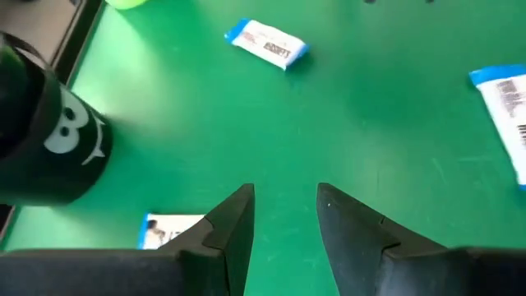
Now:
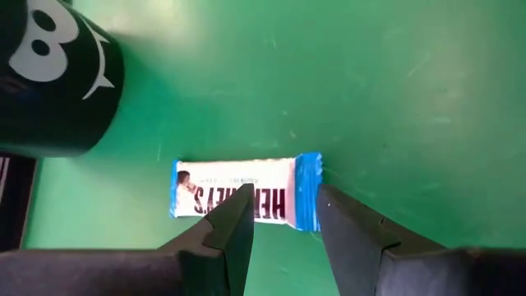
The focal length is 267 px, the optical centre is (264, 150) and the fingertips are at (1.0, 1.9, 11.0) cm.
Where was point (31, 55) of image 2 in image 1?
[58, 137]
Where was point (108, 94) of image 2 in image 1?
[98, 161]
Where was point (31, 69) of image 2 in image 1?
[56, 145]
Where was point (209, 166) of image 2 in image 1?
[173, 217]
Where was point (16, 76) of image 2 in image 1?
[43, 151]
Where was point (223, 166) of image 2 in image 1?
[181, 217]
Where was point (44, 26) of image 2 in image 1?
[69, 117]
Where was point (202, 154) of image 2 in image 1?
[167, 209]
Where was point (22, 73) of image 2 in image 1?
[50, 148]
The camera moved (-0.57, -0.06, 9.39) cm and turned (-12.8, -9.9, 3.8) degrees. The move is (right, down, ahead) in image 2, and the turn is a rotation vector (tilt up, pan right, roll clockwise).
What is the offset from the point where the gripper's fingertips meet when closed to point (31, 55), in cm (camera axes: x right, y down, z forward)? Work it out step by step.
In image 1: (58, 137)
Lens distortion: small
Without the rotation = (58, 137) rotated by (12.8, 9.9, -3.8) degrees = (117, 92)
Disparity in x = 117 − 31 = 86 px
Pixels from centre = 117 − 264 = -147 px
Depth = (focal length × move right − pixels from centre × move ahead) / disparity = (267 × (-0.57) − (-147) × 9.39) / 86 = (-152.19 − (-1380.33)) / 86 = 1228.14 / 86 = 14.3 cm
Right of the camera ≈ -12.7 cm
Down from the camera ≈ -5.1 cm
From the fingertips = (right, down, depth) − fingertips = (-12.7, -5.1, 14.3) − (1.0, 1.9, 11.0) = (-13.7, -7.0, 3.3) cm
Between the fingers? no
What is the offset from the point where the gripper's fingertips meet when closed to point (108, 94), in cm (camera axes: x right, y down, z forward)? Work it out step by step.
In image 1: (98, 161)
Lens distortion: small
Without the rotation = (98, 161) rotated by (12.8, 9.9, -3.8) degrees = (154, 111)
Disparity in x = 154 − 108 = 46 px
Pixels from centre = 154 − 264 = -110 px
Depth = (focal length × move right − pixels from centre × move ahead) / disparity = (267 × (-0.57) − (-110) × 9.39) / 46 = (-152.19 − (-1032.9)) / 46 = 880.71 / 46 = 19.1 cm
Right of the camera = (x − centre x) × depth / focal length = (108 − 264) × 19.1 / 267 = -11.2 cm
Down from the camera = (y − centre y) × depth / focal length = (94 − 150) × 19.1 / 267 = -4.0 cm
From the fingertips = (right, down, depth) − fingertips = (-11.2, -4.0, 19.1) − (1.0, 1.9, 11.0) = (-12.2, -5.9, 8.1) cm
Between the fingers? no
